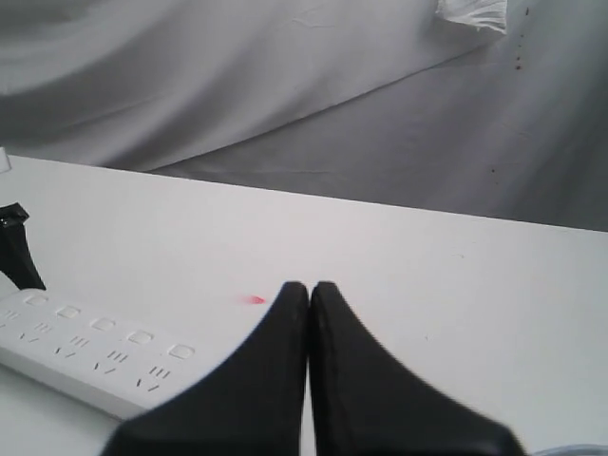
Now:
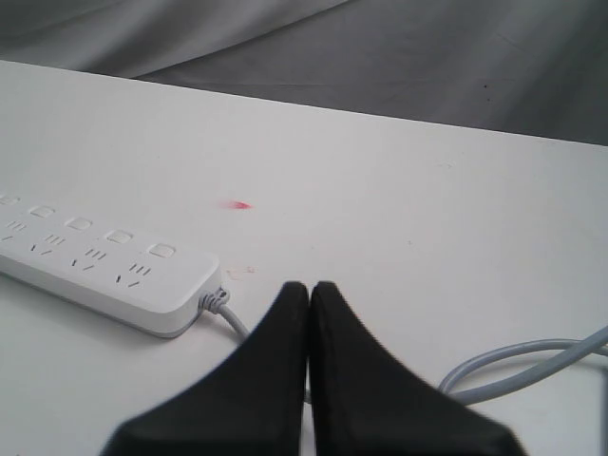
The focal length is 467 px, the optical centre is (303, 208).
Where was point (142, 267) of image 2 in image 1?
[162, 370]
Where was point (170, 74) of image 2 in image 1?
[192, 164]
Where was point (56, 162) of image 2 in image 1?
[83, 259]
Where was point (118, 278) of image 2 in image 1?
[138, 382]
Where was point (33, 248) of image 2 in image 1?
[58, 351]
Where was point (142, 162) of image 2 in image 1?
[164, 257]
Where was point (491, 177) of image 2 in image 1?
[504, 267]
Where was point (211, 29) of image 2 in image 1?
[230, 124]
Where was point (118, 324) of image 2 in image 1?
hidden
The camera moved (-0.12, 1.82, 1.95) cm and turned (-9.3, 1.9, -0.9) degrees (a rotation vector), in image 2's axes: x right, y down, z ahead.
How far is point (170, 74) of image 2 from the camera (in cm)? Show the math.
Same point in image 1: (192, 164)
Lens distortion: small
With the camera's turn undone = (192, 164) rotated by (9.3, -1.9, 0.9) degrees = (173, 83)
Parallax in y = 83 - 74 = 9 px, too small to triangulate
Depth by eye ≈ 128.0 cm
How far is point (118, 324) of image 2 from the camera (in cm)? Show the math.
Same point in image 1: hidden, so can't triangulate
Depth by eye ≈ 34.1 cm
